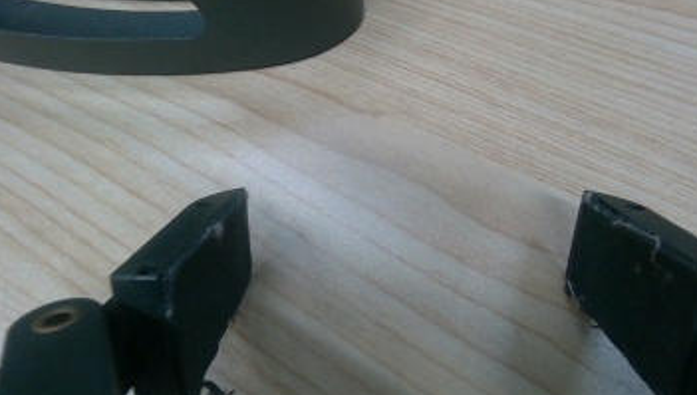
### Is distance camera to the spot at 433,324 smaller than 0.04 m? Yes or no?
No

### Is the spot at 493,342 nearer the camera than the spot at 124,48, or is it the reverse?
The spot at 493,342

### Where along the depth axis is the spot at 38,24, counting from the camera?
0.142 m

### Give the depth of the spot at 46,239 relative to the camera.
0.113 m

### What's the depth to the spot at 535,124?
0.127 m

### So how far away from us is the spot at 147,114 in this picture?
0.133 m

